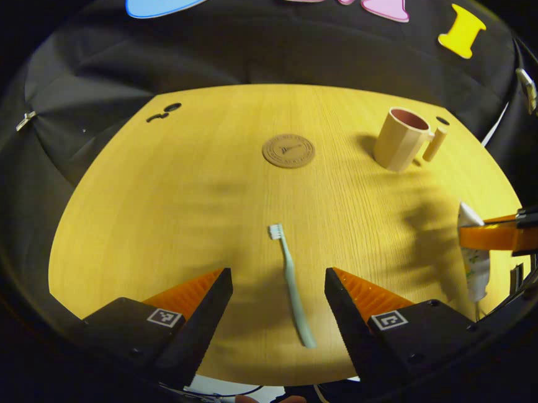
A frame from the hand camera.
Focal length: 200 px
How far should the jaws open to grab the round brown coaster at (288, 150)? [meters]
Close to 0.101 meters.

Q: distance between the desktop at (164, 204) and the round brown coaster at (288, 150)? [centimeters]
Best guess: 24.8 centimeters.

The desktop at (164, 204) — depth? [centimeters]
That's 28.6 centimeters.

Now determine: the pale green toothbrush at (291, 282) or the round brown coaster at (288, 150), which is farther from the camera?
The round brown coaster, by depth.

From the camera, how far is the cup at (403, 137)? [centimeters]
27.8 centimeters, roughly.

